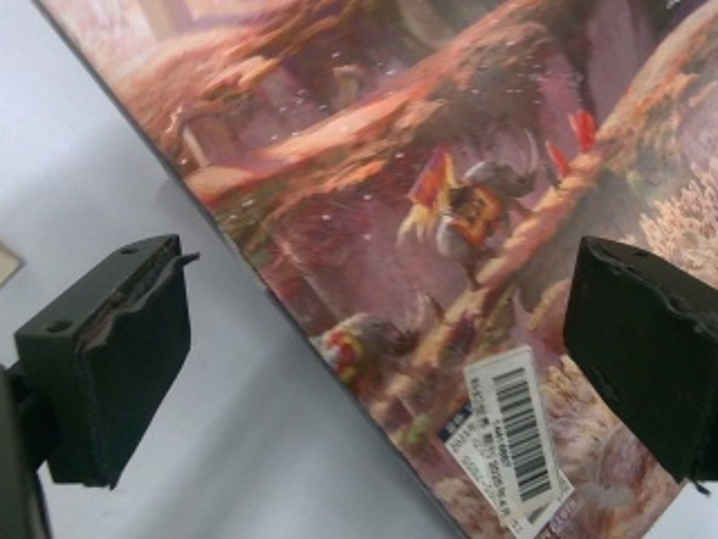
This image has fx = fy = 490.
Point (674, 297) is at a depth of 0.072 meters.
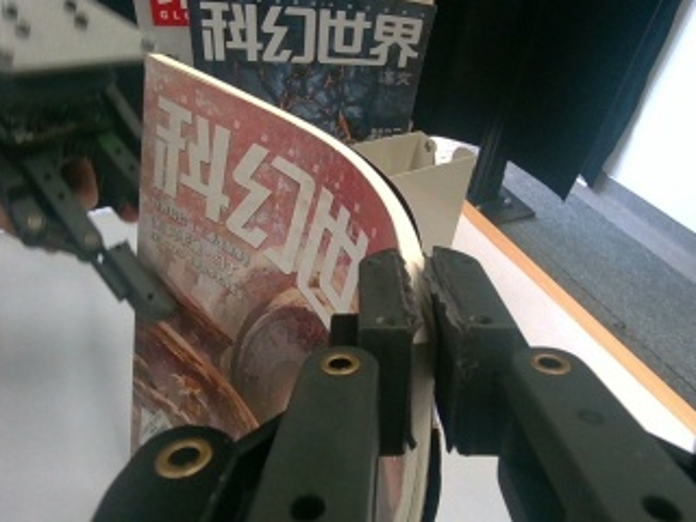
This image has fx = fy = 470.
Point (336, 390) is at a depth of 0.065 meters.
